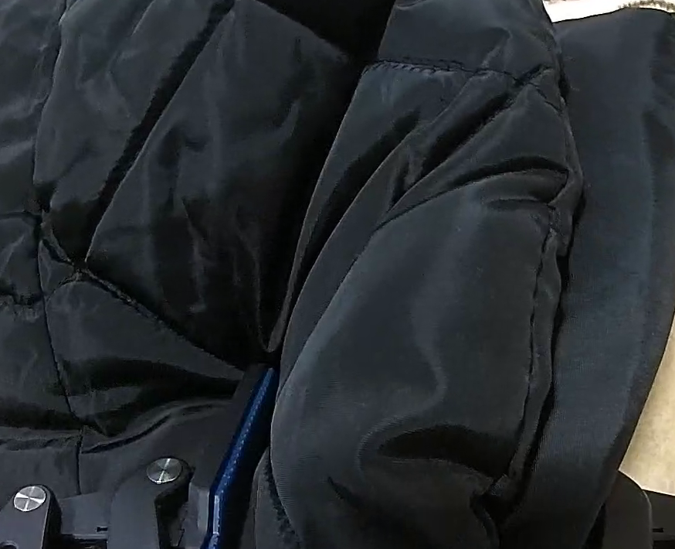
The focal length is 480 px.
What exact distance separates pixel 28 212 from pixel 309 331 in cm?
12.3

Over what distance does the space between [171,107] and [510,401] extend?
0.12 m

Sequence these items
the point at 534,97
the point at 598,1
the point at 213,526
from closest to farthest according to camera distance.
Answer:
the point at 213,526 → the point at 534,97 → the point at 598,1

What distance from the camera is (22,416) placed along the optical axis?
0.12 meters

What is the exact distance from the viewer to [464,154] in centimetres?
9.3

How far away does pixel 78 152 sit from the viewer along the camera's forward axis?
0.448 feet

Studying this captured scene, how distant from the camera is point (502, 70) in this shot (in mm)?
98

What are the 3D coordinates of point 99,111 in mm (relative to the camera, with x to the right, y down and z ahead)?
(-78, -52, 135)

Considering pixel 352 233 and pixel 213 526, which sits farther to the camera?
pixel 352 233

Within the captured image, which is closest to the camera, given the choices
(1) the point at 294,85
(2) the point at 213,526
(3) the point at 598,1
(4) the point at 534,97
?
(2) the point at 213,526

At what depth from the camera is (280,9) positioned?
0.12 metres

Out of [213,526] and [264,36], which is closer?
[213,526]

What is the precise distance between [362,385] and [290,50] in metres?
0.09

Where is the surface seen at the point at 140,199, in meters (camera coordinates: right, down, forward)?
(-0.055, -0.021, 0.125)

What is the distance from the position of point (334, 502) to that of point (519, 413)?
0.03m

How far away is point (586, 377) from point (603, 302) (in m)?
0.02

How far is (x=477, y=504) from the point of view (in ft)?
0.22

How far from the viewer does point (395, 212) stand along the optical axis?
3.64 inches

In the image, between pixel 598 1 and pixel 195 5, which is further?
pixel 598 1

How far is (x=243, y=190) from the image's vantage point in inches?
4.69

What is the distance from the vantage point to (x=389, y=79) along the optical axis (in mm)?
107

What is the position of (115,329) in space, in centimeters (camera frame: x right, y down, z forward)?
(-6.2, 1.5, 12.3)

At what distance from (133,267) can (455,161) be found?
89mm
